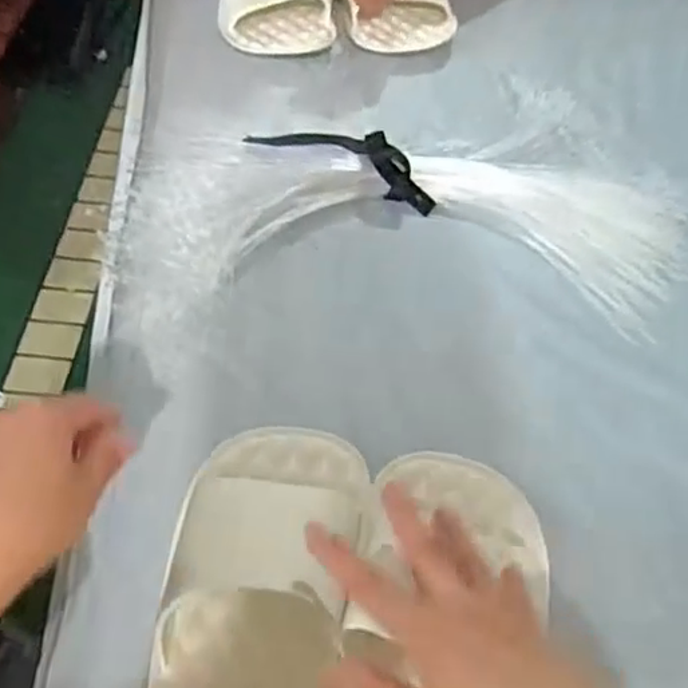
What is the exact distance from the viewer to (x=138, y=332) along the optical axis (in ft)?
1.838

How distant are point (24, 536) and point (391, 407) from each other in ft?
0.947

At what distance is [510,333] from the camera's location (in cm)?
59.5

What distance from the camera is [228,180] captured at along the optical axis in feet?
2.054

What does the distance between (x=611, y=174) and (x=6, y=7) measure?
546mm

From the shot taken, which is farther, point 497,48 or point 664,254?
point 497,48

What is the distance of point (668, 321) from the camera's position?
621mm

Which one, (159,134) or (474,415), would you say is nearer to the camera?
(474,415)

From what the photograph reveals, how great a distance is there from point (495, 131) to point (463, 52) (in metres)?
0.139

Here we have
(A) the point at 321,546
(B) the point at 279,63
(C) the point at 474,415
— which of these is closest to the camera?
(A) the point at 321,546

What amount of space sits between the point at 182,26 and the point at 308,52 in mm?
133

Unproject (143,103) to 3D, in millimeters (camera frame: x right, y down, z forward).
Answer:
(-178, -214, 716)

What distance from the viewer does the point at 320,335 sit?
0.572m

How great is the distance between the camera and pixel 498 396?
1.875 feet

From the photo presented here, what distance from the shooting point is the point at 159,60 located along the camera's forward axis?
760mm

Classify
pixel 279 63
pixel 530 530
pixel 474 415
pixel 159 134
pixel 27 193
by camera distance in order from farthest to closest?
1. pixel 279 63
2. pixel 159 134
3. pixel 27 193
4. pixel 474 415
5. pixel 530 530

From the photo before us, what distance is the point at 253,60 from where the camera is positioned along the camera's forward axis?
76.4 centimetres

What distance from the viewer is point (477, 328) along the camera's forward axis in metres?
0.595

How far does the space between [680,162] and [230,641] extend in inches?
23.54

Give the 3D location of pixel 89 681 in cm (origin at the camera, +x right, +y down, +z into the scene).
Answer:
(-13.6, 18.0, 41.8)

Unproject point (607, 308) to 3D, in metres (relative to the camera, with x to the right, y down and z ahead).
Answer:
(0.200, -0.027, 0.617)

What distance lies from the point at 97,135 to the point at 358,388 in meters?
0.335

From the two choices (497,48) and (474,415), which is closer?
(474,415)
